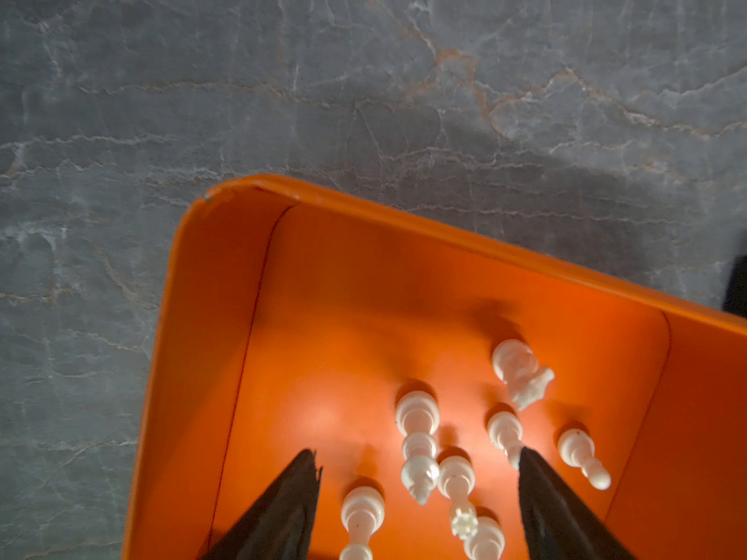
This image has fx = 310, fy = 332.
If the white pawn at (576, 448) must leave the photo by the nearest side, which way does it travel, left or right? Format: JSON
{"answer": "right"}
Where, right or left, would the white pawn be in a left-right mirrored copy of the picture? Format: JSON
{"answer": "left"}
